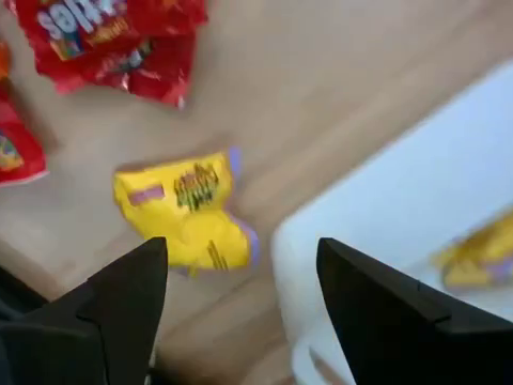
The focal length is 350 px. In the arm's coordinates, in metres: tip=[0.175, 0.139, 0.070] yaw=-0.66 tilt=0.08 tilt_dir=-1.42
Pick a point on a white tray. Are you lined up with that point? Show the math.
White tray: at (436, 193)
Spot straight below the gripper: (226, 176)
Error right in the image: about 0.125 m
Error up in the image: about -0.019 m
Image right, in the arm's axes = (cos(yaw), sin(yaw)) = (cos(-0.66), sin(-0.66)) = (0.790, -0.613)
Image up, in the arm's axes = (-sin(yaw), cos(yaw)) = (0.613, 0.790)
Move = error right * image right + error up * image up = 0.125 * (0.790, -0.613) + (-0.019) * (0.613, 0.790) = (0.087, -0.092) m
New position = tip + move = (0.175, 0.139) + (0.087, -0.092) = (0.262, 0.047) m
Length of the move = sqrt(0.087^2 + (-0.092)^2) = 0.127 m
Lined up (within 0.02 m)? 0.127 >= 0.02, so no
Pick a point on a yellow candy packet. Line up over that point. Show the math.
Yellow candy packet: at (186, 209)
Spot straight below the gripper: (226, 176)
Error right in the image: about -0.021 m
Error up in the image: about -0.016 m
Image right, in the arm's axes = (cos(yaw), sin(yaw)) = (cos(-0.66), sin(-0.66)) = (0.790, -0.613)
Image up, in the arm's axes = (-sin(yaw), cos(yaw)) = (0.613, 0.790)
Move = error right * image right + error up * image up = -0.021 * (0.790, -0.613) + (-0.016) * (0.613, 0.790) = (-0.026, 0.000) m
New position = tip + move = (0.175, 0.139) + (-0.026, 0.000) = (0.149, 0.139) m
Length of the move = sqrt((-0.026)^2 + 0.000^2) = 0.026 m
Lined up already (within 0.02 m)? 0.026 >= 0.02, so no
